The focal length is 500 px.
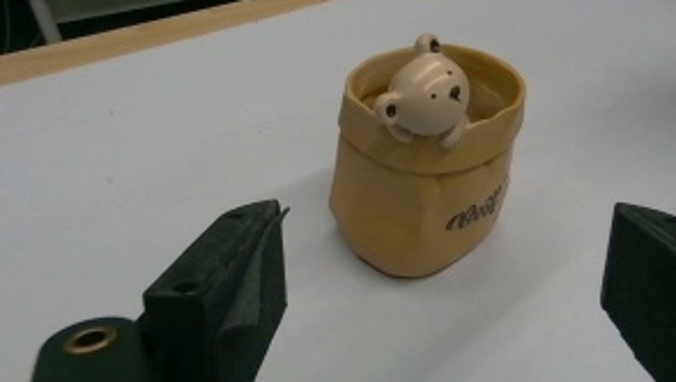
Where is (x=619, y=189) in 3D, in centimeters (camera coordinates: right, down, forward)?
(16.2, -0.1, 27.1)

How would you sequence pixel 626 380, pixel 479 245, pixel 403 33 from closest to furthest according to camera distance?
pixel 626 380
pixel 479 245
pixel 403 33

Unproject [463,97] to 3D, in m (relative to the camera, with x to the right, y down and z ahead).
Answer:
(0.042, -0.031, 0.165)

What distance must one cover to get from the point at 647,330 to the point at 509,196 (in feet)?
0.634

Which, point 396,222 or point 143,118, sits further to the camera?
point 143,118

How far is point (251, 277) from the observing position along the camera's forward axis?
8.5 centimetres

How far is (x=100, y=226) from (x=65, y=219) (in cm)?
1.9

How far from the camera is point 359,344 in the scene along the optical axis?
202 mm

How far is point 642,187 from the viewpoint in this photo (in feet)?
0.894

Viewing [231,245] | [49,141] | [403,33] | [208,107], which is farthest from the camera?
[403,33]

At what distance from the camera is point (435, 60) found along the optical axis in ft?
0.542

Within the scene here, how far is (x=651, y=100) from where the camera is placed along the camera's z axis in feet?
1.132

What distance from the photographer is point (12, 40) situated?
148.4cm

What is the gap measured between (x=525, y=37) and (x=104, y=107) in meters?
0.331

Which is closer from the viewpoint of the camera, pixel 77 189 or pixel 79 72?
pixel 77 189

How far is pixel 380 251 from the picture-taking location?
21.7 cm

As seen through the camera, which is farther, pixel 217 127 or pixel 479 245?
pixel 217 127

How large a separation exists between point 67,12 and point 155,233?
151.0 cm

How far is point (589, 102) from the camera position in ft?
1.125

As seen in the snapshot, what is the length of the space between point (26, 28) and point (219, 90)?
1.418 meters

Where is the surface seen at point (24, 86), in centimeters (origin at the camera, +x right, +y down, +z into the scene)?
(-20.8, -6.9, 36.1)

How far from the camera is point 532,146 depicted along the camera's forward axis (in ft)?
0.998

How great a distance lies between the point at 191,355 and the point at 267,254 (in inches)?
0.97
